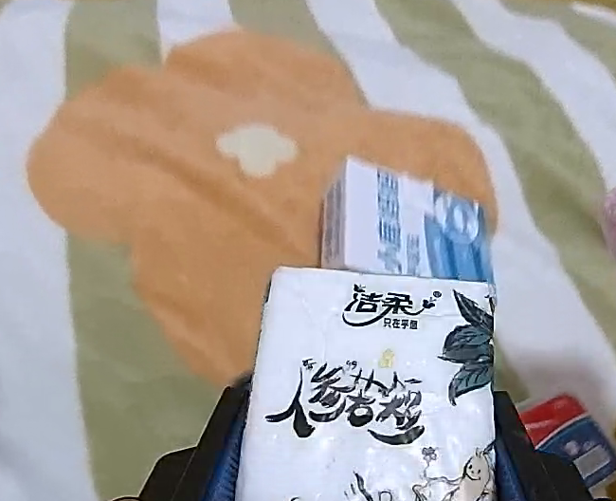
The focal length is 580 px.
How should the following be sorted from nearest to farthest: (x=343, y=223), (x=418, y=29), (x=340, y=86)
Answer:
1. (x=343, y=223)
2. (x=340, y=86)
3. (x=418, y=29)

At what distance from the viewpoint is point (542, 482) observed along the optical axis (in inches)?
3.34

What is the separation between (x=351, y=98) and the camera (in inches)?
15.44

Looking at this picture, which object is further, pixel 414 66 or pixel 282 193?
pixel 414 66

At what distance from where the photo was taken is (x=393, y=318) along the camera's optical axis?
0.111 metres

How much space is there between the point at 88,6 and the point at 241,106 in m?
0.194

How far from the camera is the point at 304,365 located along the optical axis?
0.107 metres

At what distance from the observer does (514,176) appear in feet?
1.155

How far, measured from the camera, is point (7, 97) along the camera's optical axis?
36.0cm

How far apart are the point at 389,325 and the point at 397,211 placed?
0.176 metres

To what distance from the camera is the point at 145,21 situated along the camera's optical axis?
43.1 centimetres

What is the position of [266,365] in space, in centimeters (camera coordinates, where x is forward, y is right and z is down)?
(10.7, -0.8, 2.1)

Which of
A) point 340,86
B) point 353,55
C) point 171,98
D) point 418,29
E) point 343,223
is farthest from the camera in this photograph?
point 418,29

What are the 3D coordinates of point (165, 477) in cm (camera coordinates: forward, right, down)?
(9.1, -2.5, 3.8)

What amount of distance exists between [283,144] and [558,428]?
217 mm

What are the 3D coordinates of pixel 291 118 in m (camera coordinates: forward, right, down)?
(0.361, -0.011, -0.083)

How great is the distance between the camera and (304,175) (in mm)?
324

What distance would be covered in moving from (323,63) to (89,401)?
29.3 centimetres

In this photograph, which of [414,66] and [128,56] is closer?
[128,56]

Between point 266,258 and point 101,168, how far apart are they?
11.4 centimetres

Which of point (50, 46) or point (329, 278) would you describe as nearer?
point (329, 278)

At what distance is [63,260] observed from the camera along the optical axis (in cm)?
27.3

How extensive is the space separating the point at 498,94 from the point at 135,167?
0.844ft
